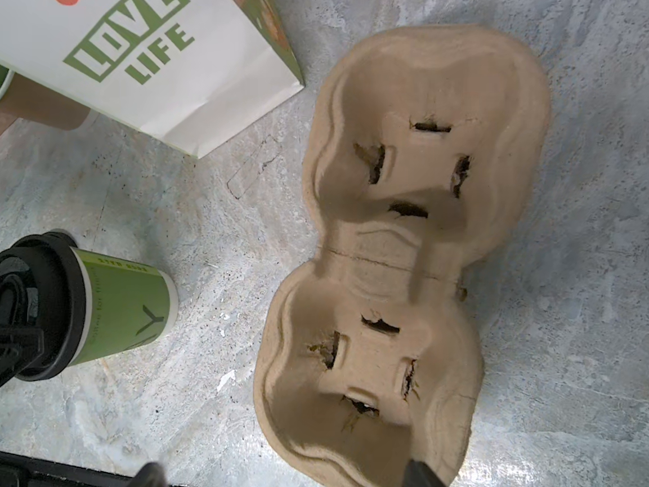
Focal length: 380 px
Nearer to camera: pixel <526, 418>, or pixel <426, 311>?
A. pixel <426, 311>
B. pixel <526, 418>
A
Can you tell how far the brown pulp carrier at <415, 168> is from the camera?
A. 23 centimeters
B. 51 centimeters
C. 76 centimeters
D. 34 centimeters
A
Find the distance between the brown pulp carrier at <415, 168> and pixel <296, 486>.
A. 22 centimeters
B. 39 centimeters
A
From where this photo was taken, how far away is pixel <296, 486>?
A. 243 centimeters
B. 26 centimeters
C. 55 centimeters
D. 116 centimeters
B
Checking: how far is pixel <586, 249> from pixel <426, 311>?
A. 23 centimeters
B. 11 centimeters
B
How far is pixel <609, 336> from pixel <242, 49>?
A. 11 centimeters
B. 17 centimeters
C. 26 centimeters
C
Is pixel <200, 419> or pixel <586, 249> the nearer one?
A. pixel <586, 249>
B. pixel <200, 419>
A
What's the distance to pixel <242, 49> from the camera position?
A. 35 centimeters
B. 24 centimeters
B
